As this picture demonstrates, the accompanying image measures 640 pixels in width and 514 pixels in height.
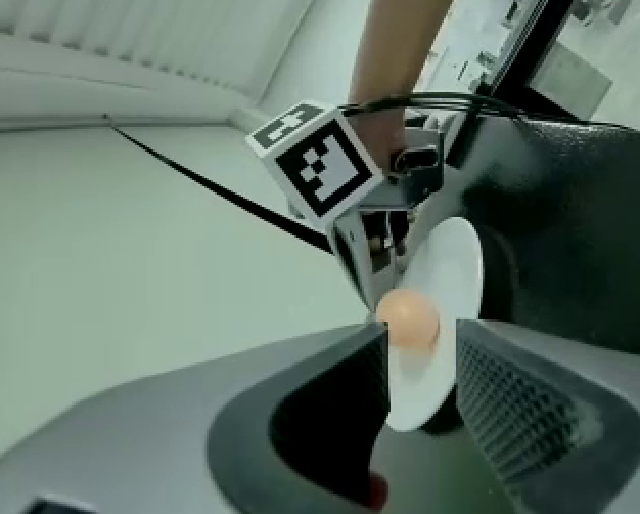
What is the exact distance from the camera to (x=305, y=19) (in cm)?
365.2

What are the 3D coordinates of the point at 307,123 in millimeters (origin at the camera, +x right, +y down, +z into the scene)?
(-12, -87, 199)

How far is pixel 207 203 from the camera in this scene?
61.87 inches

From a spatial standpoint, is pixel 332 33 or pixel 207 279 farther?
pixel 332 33

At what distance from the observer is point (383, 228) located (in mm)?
273

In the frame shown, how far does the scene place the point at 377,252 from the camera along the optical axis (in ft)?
0.920

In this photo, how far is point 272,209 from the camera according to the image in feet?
6.063

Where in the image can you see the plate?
(448, 265)

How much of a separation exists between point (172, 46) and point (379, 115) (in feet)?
9.603

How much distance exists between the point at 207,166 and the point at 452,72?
3.429m

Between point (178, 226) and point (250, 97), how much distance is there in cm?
347.9

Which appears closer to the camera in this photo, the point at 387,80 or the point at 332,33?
the point at 387,80

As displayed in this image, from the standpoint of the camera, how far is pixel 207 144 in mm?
2406

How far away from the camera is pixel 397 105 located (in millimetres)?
218

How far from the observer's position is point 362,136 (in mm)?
239

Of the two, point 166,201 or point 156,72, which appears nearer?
point 166,201

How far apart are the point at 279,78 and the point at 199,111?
1.800 m

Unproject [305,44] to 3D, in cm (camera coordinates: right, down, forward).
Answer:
(-37.8, -288.5, 376.3)
